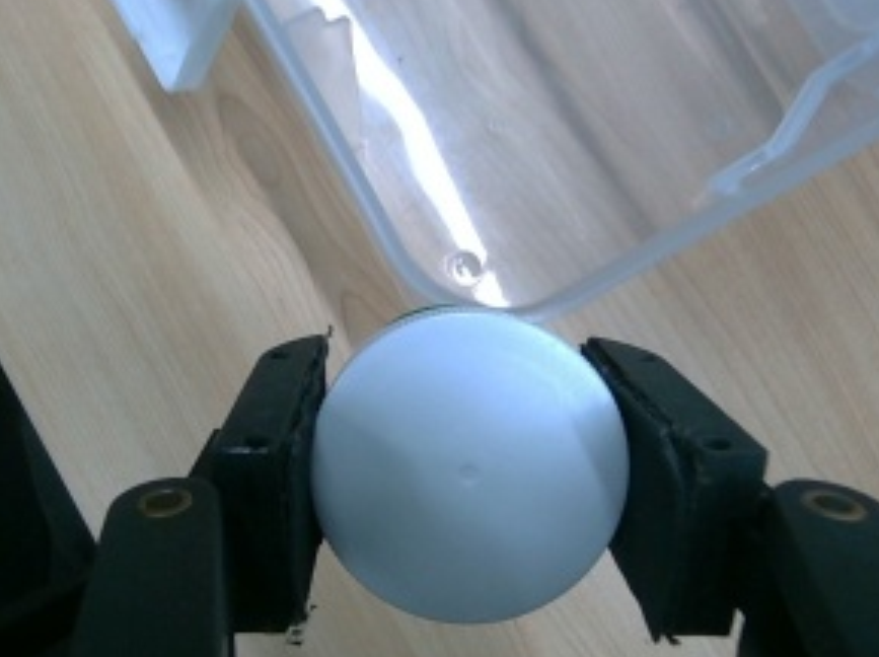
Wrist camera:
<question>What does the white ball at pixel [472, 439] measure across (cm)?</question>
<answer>3.8 centimeters.</answer>
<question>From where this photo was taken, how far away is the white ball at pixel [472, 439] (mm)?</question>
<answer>79 millimeters.</answer>
